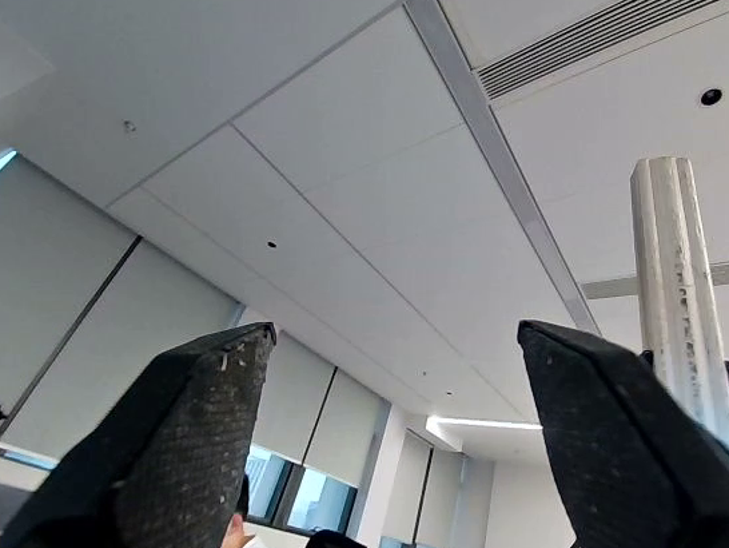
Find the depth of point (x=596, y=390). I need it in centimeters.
6.3 centimeters.
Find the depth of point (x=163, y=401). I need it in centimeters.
6.2 centimeters.
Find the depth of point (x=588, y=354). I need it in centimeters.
6.8 centimeters.
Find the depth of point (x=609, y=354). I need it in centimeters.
6.7 centimeters.
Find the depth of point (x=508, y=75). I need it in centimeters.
137.0 centimeters.
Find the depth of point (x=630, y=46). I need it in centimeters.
119.8 centimeters.
